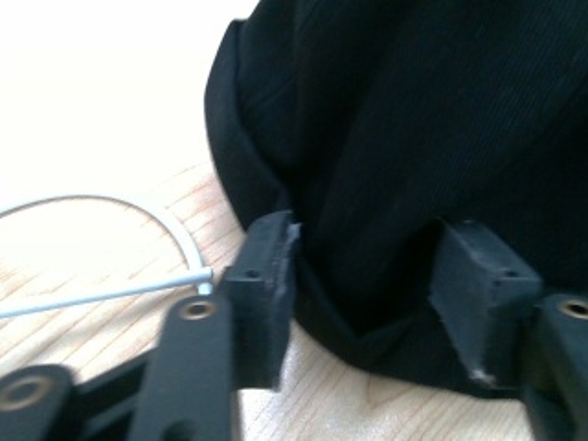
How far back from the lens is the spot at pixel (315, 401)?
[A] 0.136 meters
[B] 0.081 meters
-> [A]
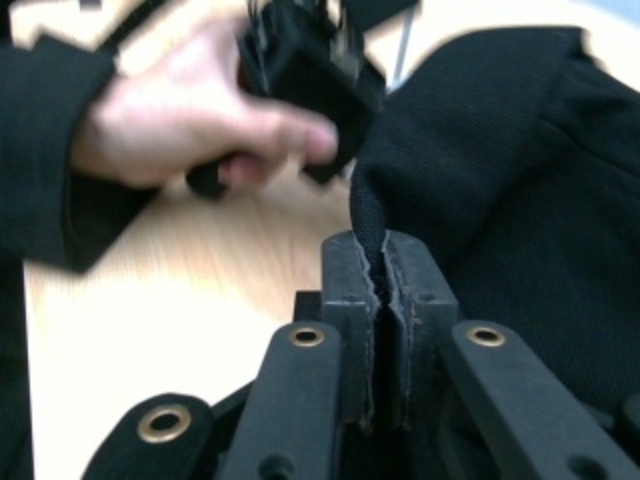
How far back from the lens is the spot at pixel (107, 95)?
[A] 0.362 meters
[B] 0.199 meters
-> [B]
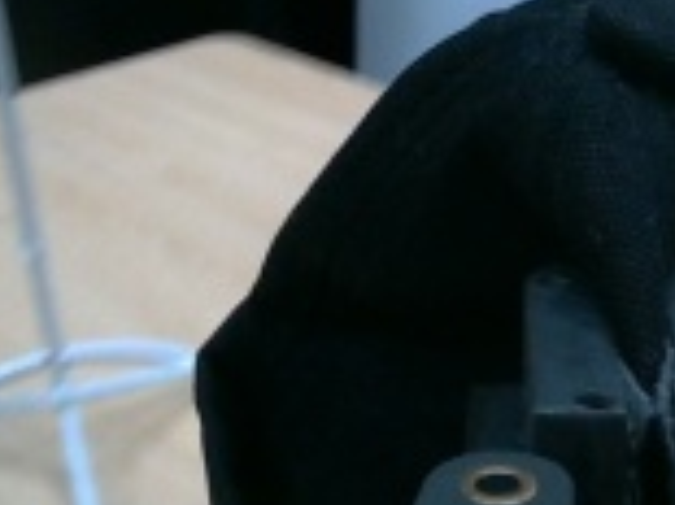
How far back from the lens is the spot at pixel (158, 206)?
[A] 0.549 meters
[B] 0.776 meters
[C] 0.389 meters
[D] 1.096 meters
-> [A]
